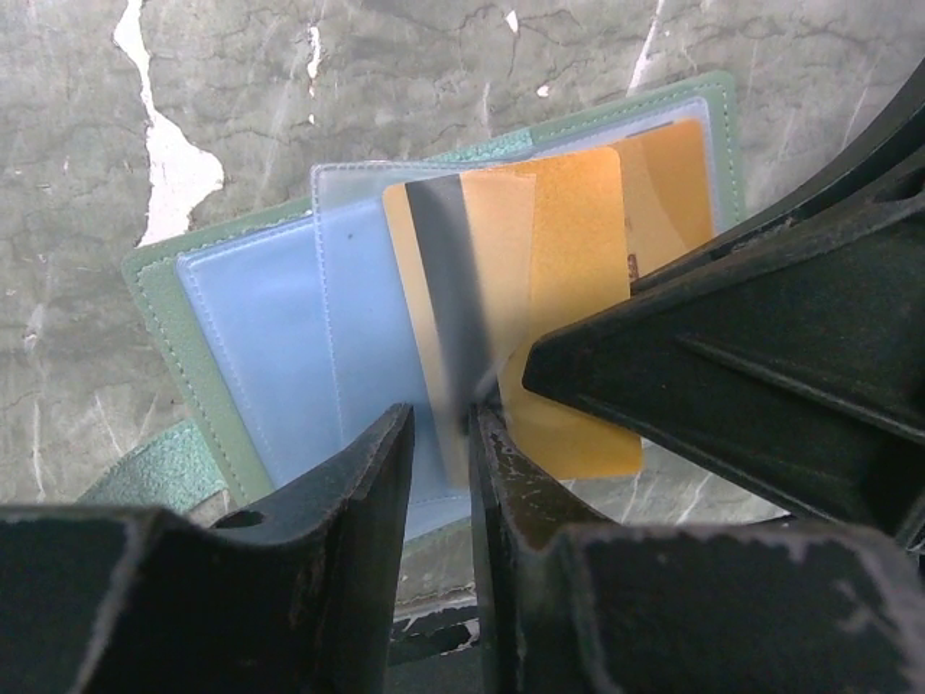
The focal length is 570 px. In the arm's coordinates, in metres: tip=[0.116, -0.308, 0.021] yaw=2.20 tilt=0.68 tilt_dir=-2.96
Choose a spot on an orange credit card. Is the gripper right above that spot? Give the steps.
Orange credit card: pixel (441, 289)
Spot straight below the gripper: (462, 418)
Offset right in the picture ≈ -0.006 m
Offset up in the picture ≈ 0.036 m
Picture right, in the arm's axes = (cos(yaw), sin(yaw)) = (cos(2.20), sin(2.20)) = (-0.589, 0.808)
Picture up, in the arm's axes = (-sin(yaw), cos(yaw)) = (-0.808, -0.589)
Move = offset right * picture right + offset up * picture up = -0.006 * (-0.589, 0.808) + 0.036 * (-0.808, -0.589) = (-0.026, -0.026) m
Goal = tip + move = (0.116, -0.308) + (-0.026, -0.026) = (0.090, -0.334) m
Length of the move = sqrt((-0.026)^2 + (-0.026)^2) = 0.037 m
Lined up (within 0.02 m)? 0.037 >= 0.02, so no
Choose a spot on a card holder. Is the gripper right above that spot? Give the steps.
Card holder: pixel (276, 326)
Spot straight below the gripper: (462, 418)
Offset right in the picture ≈ -0.045 m
Offset up in the picture ≈ 0.027 m
Picture right, in the arm's axes = (cos(yaw), sin(yaw)) = (cos(2.20), sin(2.20)) = (-0.589, 0.808)
Picture up, in the arm's axes = (-sin(yaw), cos(yaw)) = (-0.808, -0.589)
Move = offset right * picture right + offset up * picture up = -0.045 * (-0.589, 0.808) + 0.027 * (-0.808, -0.589) = (0.005, -0.052) m
Goal = tip + move = (0.116, -0.308) + (0.005, -0.052) = (0.121, -0.360) m
Length of the move = sqrt(0.005^2 + (-0.052)^2) = 0.052 m
Lined up (within 0.02 m)? 0.052 >= 0.02, so no
